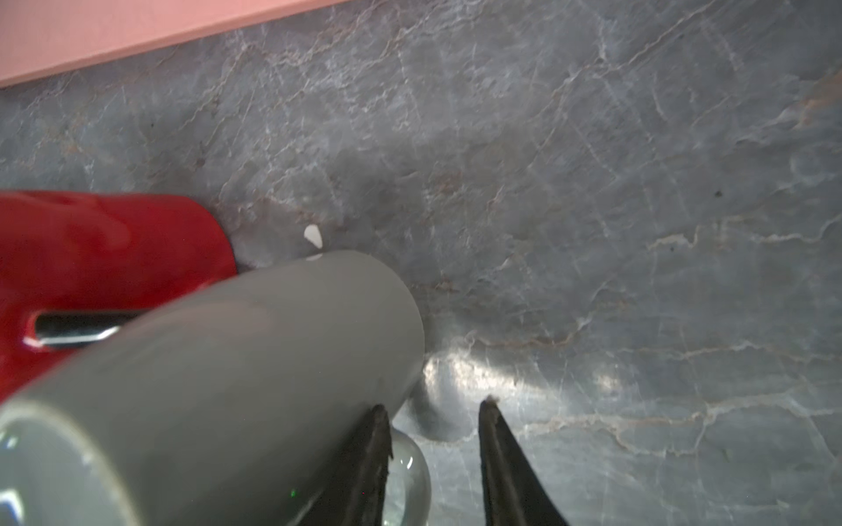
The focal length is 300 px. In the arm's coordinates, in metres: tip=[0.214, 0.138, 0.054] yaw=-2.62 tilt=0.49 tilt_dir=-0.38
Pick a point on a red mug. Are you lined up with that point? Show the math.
Red mug: at (92, 253)
Spot straight below the gripper: (459, 360)
Error right in the image ≈ -0.128 m
Error up in the image ≈ 0.048 m
Image right, in the arm's axes = (cos(yaw), sin(yaw)) = (cos(-2.62), sin(-2.62)) = (-0.867, -0.498)
Image up, in the arm's axes = (-sin(yaw), cos(yaw)) = (0.498, -0.867)
Move = error right * image right + error up * image up = -0.128 * (-0.867, -0.498) + 0.048 * (0.498, -0.867) = (0.135, 0.022) m
Target = tip + move = (0.214, 0.138) + (0.135, 0.022) = (0.349, 0.160) m
Length of the move = sqrt(0.135^2 + 0.022^2) = 0.137 m
Lined up (within 0.02 m)? 0.137 >= 0.02, so no
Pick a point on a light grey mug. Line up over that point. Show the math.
Light grey mug: at (194, 422)
Spot straight below the gripper: (459, 360)
Error right in the image ≈ -0.035 m
Error up in the image ≈ 0.022 m, ignoring height (the point only appears below the landing spot because of the viewpoint)
Image right, in the arm's axes = (cos(yaw), sin(yaw)) = (cos(-2.62), sin(-2.62)) = (-0.867, -0.498)
Image up, in the arm's axes = (-sin(yaw), cos(yaw)) = (0.498, -0.867)
Move = error right * image right + error up * image up = -0.035 * (-0.867, -0.498) + 0.022 * (0.498, -0.867) = (0.041, -0.002) m
Target = tip + move = (0.214, 0.138) + (0.041, -0.002) = (0.255, 0.136) m
Length of the move = sqrt(0.041^2 + (-0.002)^2) = 0.041 m
Lined up before moving (within 0.02 m)? 0.041 >= 0.02, so no
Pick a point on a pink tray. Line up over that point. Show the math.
Pink tray: at (92, 23)
Spot straight below the gripper: (459, 360)
Error right in the image ≈ -0.220 m
Error up in the image ≈ 0.169 m
Image right, in the arm's axes = (cos(yaw), sin(yaw)) = (cos(-2.62), sin(-2.62)) = (-0.867, -0.498)
Image up, in the arm's axes = (-sin(yaw), cos(yaw)) = (0.498, -0.867)
Move = error right * image right + error up * image up = -0.220 * (-0.867, -0.498) + 0.169 * (0.498, -0.867) = (0.275, -0.037) m
Target = tip + move = (0.214, 0.138) + (0.275, -0.037) = (0.489, 0.101) m
Length of the move = sqrt(0.275^2 + (-0.037)^2) = 0.277 m
Lined up before moving (within 0.02 m)? 0.277 >= 0.02, so no
